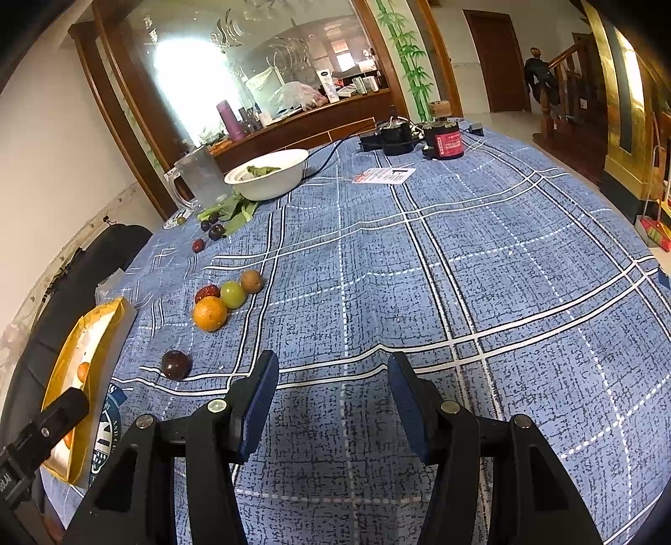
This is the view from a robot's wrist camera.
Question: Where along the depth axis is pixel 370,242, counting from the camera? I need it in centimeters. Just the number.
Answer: 22.9

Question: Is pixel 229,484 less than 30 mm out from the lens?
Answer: No.

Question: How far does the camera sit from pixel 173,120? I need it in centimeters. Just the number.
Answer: 106.7

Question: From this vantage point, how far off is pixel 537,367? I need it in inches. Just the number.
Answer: 4.1

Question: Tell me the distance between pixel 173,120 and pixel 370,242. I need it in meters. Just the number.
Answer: 1.605

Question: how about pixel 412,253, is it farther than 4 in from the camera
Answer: Yes.

